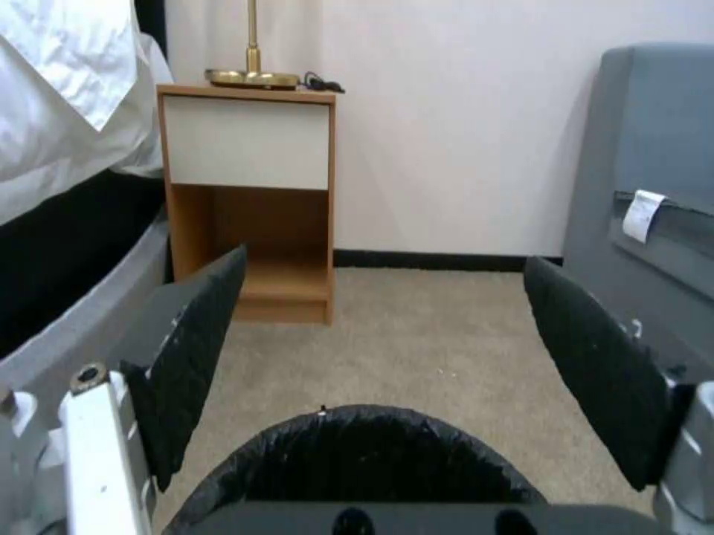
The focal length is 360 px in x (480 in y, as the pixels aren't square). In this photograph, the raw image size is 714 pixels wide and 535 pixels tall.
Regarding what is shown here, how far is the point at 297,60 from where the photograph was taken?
110.4 cm

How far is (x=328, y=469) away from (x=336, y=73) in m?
0.994

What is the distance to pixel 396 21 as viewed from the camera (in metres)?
1.088

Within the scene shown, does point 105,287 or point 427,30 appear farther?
point 427,30

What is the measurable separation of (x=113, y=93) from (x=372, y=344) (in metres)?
0.638

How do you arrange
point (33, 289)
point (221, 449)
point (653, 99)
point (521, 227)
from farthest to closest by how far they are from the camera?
1. point (521, 227)
2. point (653, 99)
3. point (221, 449)
4. point (33, 289)

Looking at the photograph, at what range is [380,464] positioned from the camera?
0.310 meters

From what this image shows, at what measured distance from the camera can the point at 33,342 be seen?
487 millimetres

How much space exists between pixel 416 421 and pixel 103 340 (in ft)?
1.784

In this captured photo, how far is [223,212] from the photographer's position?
114.2cm

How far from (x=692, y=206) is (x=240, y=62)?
117.7 centimetres

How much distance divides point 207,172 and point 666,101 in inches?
48.97

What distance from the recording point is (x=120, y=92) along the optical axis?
552mm

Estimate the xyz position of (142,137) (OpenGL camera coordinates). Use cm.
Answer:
(-41.3, 18.3, -68.8)

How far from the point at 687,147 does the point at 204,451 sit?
136.8cm

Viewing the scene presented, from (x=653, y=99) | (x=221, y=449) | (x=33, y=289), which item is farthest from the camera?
(x=653, y=99)

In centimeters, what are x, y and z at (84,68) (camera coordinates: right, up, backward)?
(-39.7, 21.3, -51.8)

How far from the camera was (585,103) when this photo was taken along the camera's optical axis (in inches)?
45.81

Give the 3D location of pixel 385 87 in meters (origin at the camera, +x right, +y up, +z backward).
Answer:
(0.086, 0.417, -1.132)

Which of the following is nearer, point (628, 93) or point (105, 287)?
point (105, 287)

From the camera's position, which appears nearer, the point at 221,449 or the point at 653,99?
the point at 221,449

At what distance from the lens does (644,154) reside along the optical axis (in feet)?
3.423

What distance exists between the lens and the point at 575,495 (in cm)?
59.2
